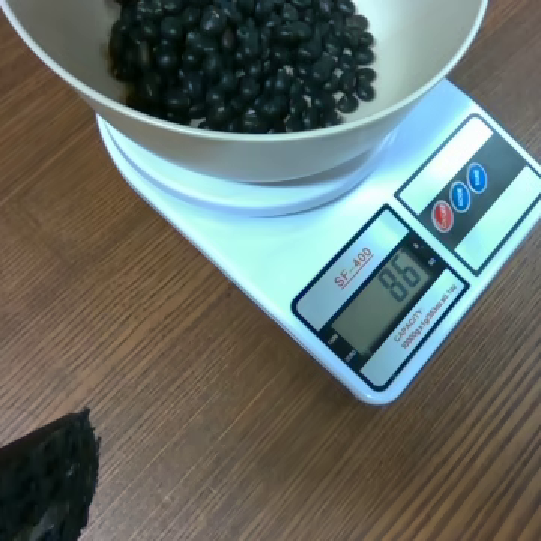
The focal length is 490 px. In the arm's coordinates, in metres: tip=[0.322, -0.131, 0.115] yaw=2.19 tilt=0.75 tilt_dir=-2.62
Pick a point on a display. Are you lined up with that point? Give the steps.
Display: pixel (385, 299)
Going straight down, the gripper lands at: (305, 429)
Error right in the image ≈ 0.033 m
Error up in the image ≈ 0.057 m
Image right, in the arm's axes = (cos(yaw), sin(yaw)) = (cos(2.19), sin(2.19)) = (-0.580, 0.814)
Image up, in the arm's axes = (-sin(yaw), cos(yaw)) = (-0.814, -0.580)
Move = error right * image right + error up * image up = 0.033 * (-0.580, 0.814) + 0.057 * (-0.814, -0.580) = (-0.066, -0.006) m
New position = tip + move = (0.322, -0.131) + (-0.066, -0.006) = (0.256, -0.137) m
Distance to move = sqrt((-0.066)^2 + (-0.006)^2) = 0.066 m
Lined up (within 0.02 m)? 0.066 >= 0.02, so no
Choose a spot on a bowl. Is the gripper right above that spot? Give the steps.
Bowl: pixel (421, 29)
Going straight down, the gripper lands at: (305, 429)
Error right in the image ≈ 0.043 m
Error up in the image ≈ 0.167 m
Image right, in the arm's axes = (cos(yaw), sin(yaw)) = (cos(2.19), sin(2.19)) = (-0.580, 0.814)
Image up, in the arm's axes = (-sin(yaw), cos(yaw)) = (-0.814, -0.580)
Move = error right * image right + error up * image up = 0.043 * (-0.580, 0.814) + 0.167 * (-0.814, -0.580) = (-0.161, -0.062) m
New position = tip + move = (0.322, -0.131) + (-0.161, -0.062) = (0.161, -0.193) m
Distance to move = sqrt((-0.161)^2 + (-0.062)^2) = 0.173 m
Lined up (within 0.02 m)? 0.173 >= 0.02, so no
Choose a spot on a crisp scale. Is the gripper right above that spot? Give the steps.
Crisp scale: pixel (365, 250)
Going straight down, the gripper lands at: (305, 429)
Error right in the image ≈ 0.025 m
Error up in the image ≈ 0.079 m
Image right, in the arm's axes = (cos(yaw), sin(yaw)) = (cos(2.19), sin(2.19)) = (-0.580, 0.814)
Image up, in the arm's axes = (-sin(yaw), cos(yaw)) = (-0.814, -0.580)
Move = error right * image right + error up * image up = 0.025 * (-0.580, 0.814) + 0.079 * (-0.814, -0.580) = (-0.079, -0.025) m
New position = tip + move = (0.322, -0.131) + (-0.079, -0.025) = (0.243, -0.156) m
Distance to move = sqrt((-0.079)^2 + (-0.025)^2) = 0.083 m
Lined up (within 0.02 m)? 0.083 >= 0.02, so no
